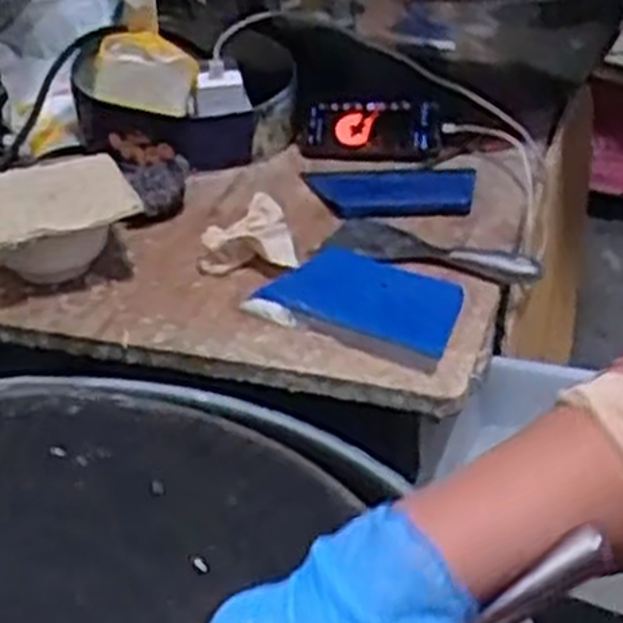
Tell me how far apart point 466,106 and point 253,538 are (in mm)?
711

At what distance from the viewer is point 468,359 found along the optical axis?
2.793ft

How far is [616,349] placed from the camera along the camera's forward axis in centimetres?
200.7

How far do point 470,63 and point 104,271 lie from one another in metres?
0.518

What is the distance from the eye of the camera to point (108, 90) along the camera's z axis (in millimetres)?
1111

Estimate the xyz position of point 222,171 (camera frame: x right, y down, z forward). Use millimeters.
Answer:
(-97, -151, 1154)

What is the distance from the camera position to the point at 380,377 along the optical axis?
822mm

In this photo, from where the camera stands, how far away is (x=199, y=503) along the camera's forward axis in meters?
0.680

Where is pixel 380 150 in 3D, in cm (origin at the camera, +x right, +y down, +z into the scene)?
(7.7, -17.7, 117.0)

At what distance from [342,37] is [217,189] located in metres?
0.248

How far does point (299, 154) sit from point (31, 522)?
24.49 inches

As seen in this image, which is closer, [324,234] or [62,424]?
[62,424]

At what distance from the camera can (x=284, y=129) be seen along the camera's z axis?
1174mm

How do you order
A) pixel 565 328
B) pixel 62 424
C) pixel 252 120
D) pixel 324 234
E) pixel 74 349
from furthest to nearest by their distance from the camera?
1. pixel 565 328
2. pixel 252 120
3. pixel 324 234
4. pixel 74 349
5. pixel 62 424

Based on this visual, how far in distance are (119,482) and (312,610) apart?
1.178ft

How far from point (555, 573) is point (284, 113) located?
0.862 metres

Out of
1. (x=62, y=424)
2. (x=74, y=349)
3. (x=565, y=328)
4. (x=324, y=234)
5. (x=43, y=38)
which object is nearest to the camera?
(x=62, y=424)

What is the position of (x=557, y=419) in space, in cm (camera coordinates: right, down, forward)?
(10.0, 4.4, 41.3)

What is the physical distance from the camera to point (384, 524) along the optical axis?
377 mm

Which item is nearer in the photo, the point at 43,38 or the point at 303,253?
the point at 303,253

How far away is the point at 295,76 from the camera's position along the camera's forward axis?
3.777ft

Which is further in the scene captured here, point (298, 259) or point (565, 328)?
point (565, 328)

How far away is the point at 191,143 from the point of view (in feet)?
3.717
